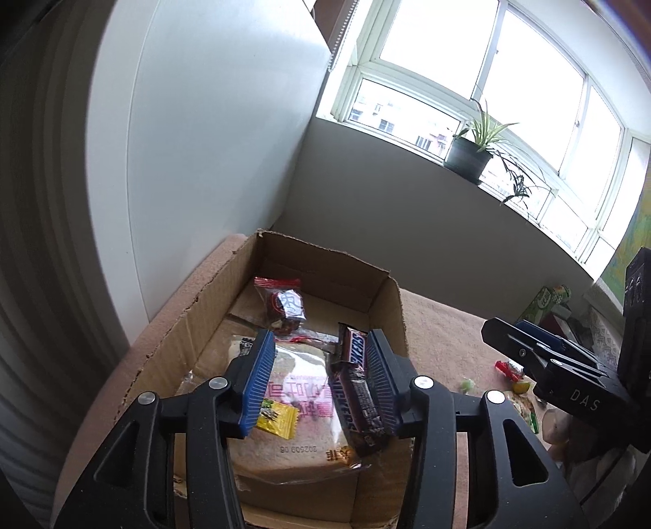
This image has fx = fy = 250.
Determine whether the dark snack @ x=281, y=294 is narrower than 8cm.
yes

Can you estimate how far the black snack packet @ x=358, y=414 is from the cardboard box @ x=342, y=289, in centimetres?
16.1

Let me know the depth of the black snack packet @ x=358, y=414. Report lengths in centimetres.
15.3

